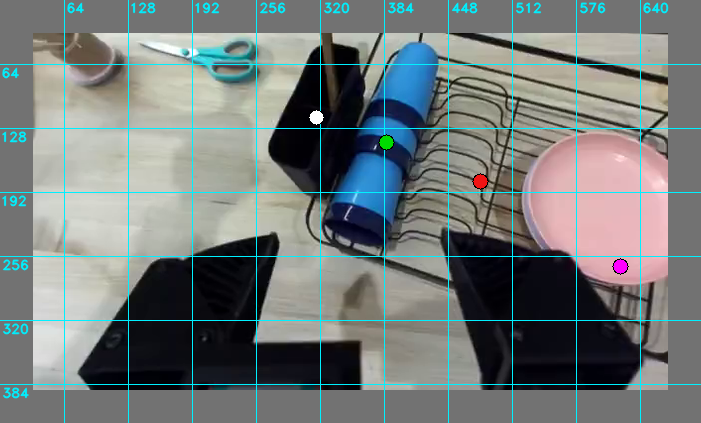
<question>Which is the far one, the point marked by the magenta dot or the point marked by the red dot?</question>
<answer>the point marked by the red dot</answer>
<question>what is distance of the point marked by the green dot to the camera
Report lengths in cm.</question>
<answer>approximately 40.7 centimeters</answer>
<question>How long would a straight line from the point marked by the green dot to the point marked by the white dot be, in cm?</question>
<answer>approximately 8.6 centimeters</answer>
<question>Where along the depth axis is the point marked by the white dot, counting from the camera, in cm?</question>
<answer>approximately 41.5 centimeters</answer>
